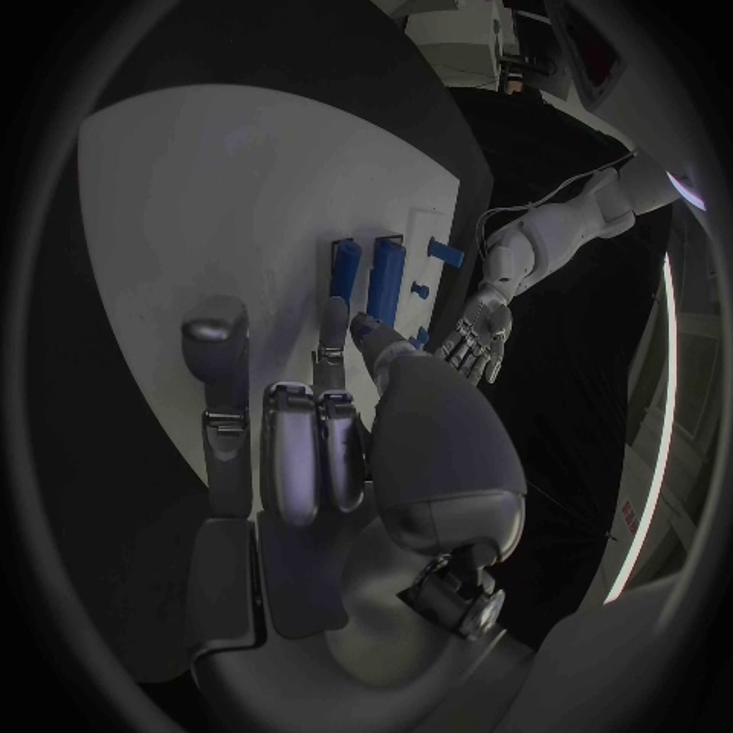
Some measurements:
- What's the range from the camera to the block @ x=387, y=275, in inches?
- 5.7 in.
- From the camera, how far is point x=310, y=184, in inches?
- 3.9 in.
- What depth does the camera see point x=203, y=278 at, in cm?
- 7.6 cm.
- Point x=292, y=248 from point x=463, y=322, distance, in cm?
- 32.7 cm.
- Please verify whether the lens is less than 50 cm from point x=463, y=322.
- Yes.
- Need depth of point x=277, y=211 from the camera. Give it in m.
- 0.092 m.
